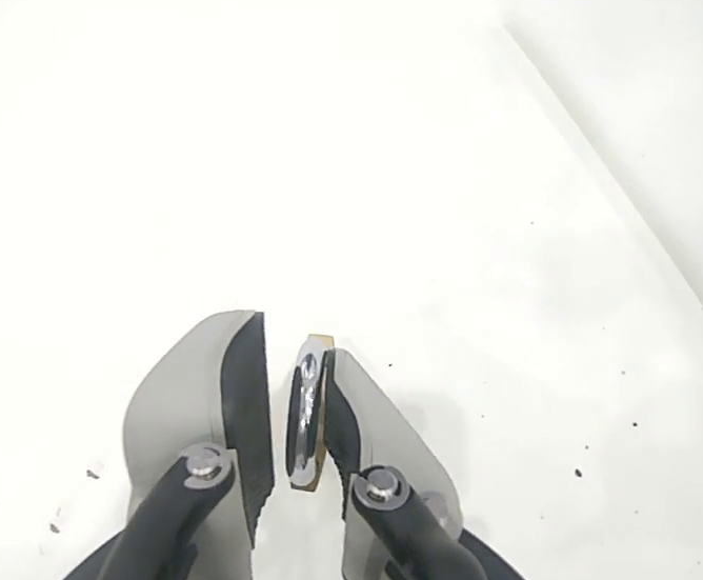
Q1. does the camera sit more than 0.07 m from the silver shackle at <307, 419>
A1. Yes

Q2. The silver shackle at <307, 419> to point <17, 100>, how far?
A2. About 0.181 m, straight-line.

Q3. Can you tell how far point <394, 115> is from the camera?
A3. Maybe 0.192 m.

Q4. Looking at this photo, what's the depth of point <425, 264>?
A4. I'd estimate 0.180 m.

